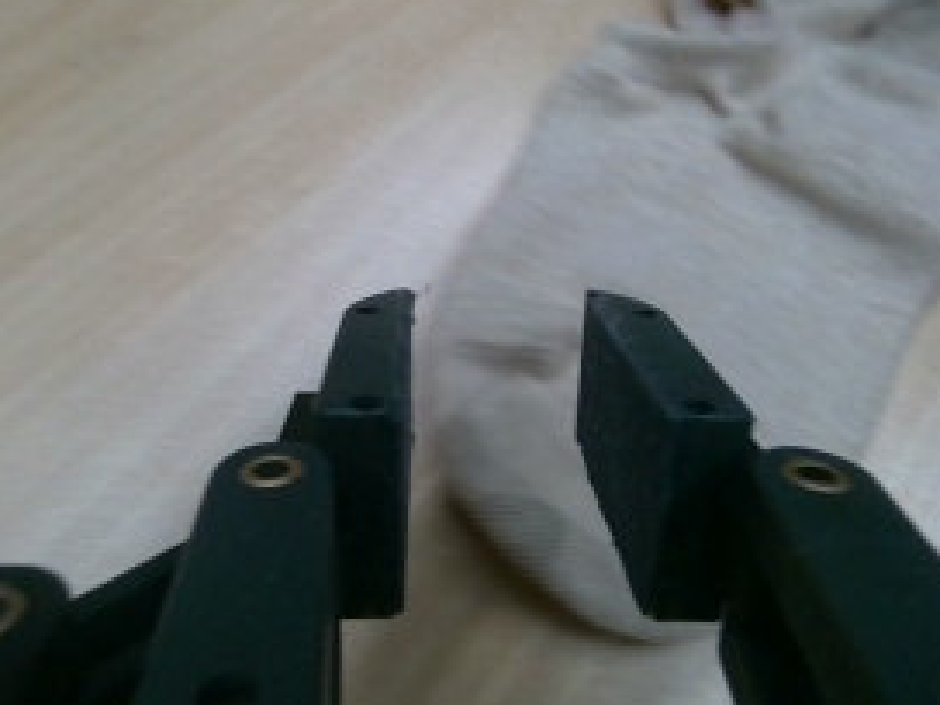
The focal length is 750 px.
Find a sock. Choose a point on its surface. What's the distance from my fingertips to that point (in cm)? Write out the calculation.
Where the fingertips would meet: at (489, 361), depth ≈ 11.4 cm
Sock: at (744, 184), depth ≈ 15.4 cm
Forward = object depth − fingertip depth = 15.4 − 11.4 = 4.0 cm
Right of the fingertips ≈ 5.6 cm
Down from the fingertips ≈ -3.4 cm
Distance = √(forward² + right² + down²) = √(4.0² + 5.6² + (-3.4)²) = 7.7 cm
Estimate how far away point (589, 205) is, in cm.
15.4
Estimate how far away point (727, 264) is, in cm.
14.6
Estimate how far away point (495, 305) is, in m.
0.14
